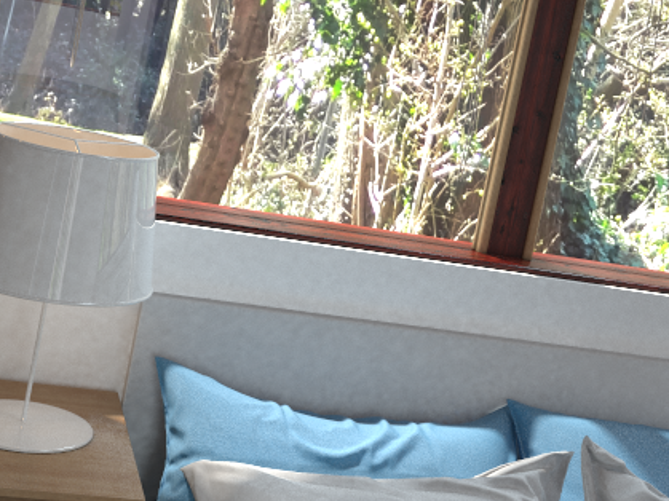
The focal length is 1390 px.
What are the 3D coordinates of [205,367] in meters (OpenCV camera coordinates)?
(-0.29, 0.26, 3.21)

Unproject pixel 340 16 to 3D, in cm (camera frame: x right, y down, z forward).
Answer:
(2, -56, 327)

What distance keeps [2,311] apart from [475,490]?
109 centimetres

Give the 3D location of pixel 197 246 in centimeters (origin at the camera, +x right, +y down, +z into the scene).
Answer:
(-31, -1, 318)

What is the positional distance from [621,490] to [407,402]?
57 cm

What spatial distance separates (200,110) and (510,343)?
0.93 metres

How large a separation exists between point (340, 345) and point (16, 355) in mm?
725

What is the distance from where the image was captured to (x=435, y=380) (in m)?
3.35

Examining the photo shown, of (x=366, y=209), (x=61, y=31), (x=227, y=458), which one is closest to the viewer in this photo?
(x=227, y=458)

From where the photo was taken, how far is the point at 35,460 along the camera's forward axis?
270cm

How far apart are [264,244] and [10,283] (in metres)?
0.75

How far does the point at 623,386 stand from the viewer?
3472 mm

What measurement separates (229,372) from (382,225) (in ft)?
1.72

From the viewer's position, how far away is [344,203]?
11.1 feet

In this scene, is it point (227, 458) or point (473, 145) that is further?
point (473, 145)

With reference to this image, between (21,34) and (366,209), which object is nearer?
(21,34)

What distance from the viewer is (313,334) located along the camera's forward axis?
10.7 ft

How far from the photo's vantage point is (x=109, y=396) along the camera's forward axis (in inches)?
124

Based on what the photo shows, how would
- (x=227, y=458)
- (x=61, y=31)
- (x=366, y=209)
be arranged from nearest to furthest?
(x=227, y=458), (x=61, y=31), (x=366, y=209)

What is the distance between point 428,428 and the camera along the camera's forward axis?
3.20 meters

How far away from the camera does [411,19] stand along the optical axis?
331cm

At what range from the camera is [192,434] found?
9.76 feet

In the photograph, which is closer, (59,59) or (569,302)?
(59,59)
